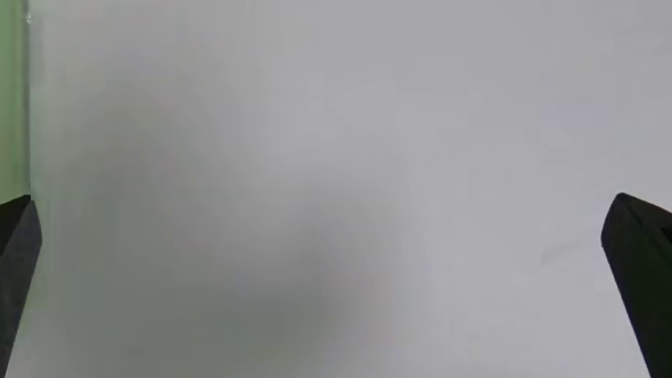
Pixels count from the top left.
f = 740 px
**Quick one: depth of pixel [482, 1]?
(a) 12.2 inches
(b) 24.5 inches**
a

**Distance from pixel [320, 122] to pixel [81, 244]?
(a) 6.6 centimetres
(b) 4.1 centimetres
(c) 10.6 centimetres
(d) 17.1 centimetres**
c

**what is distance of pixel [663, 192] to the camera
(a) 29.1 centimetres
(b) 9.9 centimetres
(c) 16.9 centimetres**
a

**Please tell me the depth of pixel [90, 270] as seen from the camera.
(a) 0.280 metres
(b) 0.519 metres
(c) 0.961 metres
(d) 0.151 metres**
a

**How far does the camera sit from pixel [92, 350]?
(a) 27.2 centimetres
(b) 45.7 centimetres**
a

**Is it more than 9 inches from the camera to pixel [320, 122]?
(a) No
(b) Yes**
b

